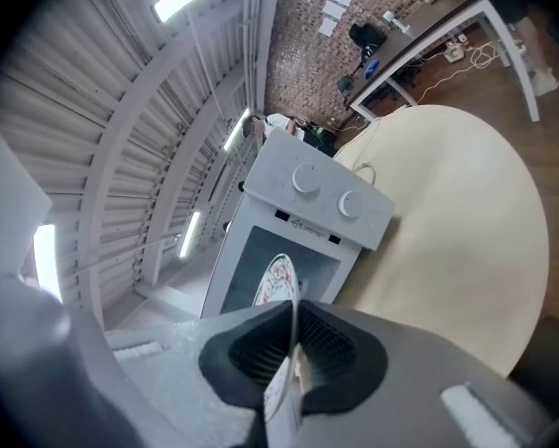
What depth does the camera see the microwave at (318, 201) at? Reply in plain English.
About 0.20 metres from the camera.
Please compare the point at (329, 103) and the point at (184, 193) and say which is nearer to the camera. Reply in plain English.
Should be the point at (329, 103).
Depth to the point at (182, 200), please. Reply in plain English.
It's about 3.54 metres away.
